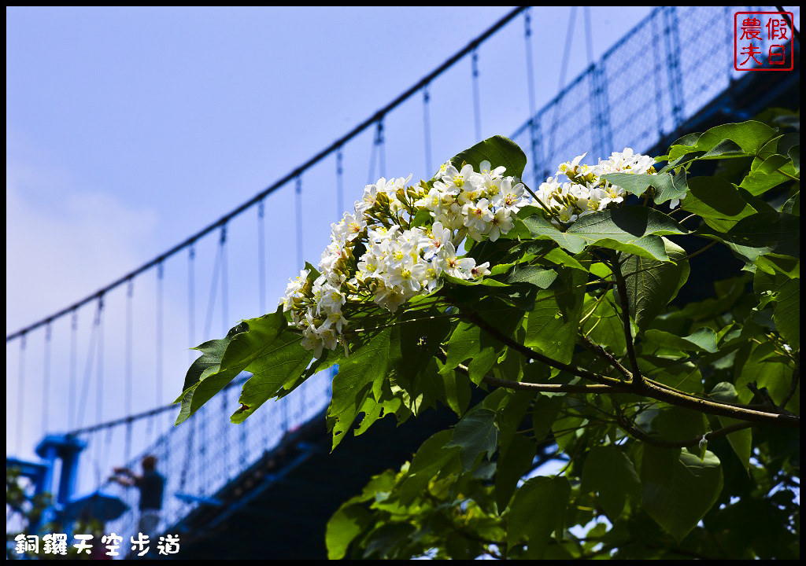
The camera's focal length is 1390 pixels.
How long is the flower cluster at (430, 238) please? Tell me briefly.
close to 0.36 metres

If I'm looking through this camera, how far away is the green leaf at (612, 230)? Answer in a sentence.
I'd estimate 1.26 metres.

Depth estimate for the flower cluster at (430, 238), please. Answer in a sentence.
I'd estimate 1.27 metres.

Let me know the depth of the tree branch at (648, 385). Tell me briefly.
Somewhere near 1.39 metres.

